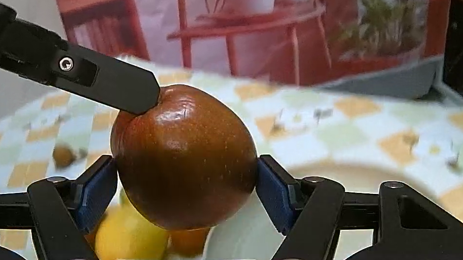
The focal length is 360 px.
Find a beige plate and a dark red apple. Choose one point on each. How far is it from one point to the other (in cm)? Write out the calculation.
Beige plate: pixel (247, 235), depth ~ 28.1 cm
Dark red apple: pixel (185, 157), depth ~ 12.0 cm
Gap in the image plane ~ 11.7 cm
Depth gap = 28.1 - 12.0 = 16.1 cm
Total distance = sqrt(gap in the image plane**2 + depth gap**2) = sqrt(11.7**2 + 16.1**2) = 19.9 cm
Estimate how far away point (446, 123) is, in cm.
35.4
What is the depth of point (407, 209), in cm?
7.3
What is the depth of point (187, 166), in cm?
12.0
